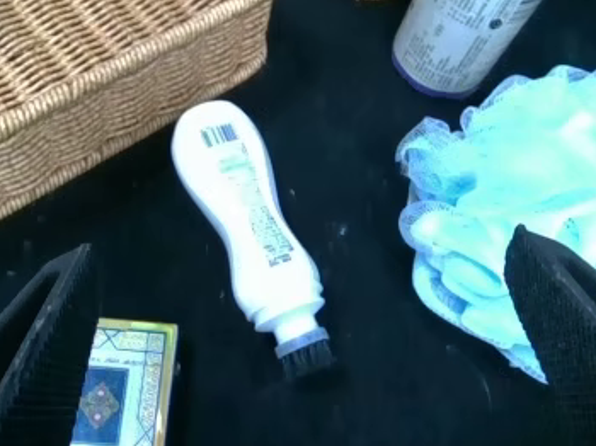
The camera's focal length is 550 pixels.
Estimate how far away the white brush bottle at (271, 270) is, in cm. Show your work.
Real span ≈ 14.7 cm
Edges: (197, 106), (316, 368)
Span in the image = √((316 - 197)² + (368 - 106)²) = 288 px
Depth = focal length × real span / span in the image = 550 × 14.7 / 288 = 28.1 cm
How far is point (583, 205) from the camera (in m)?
0.22
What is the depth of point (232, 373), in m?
0.28
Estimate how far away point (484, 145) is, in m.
0.24
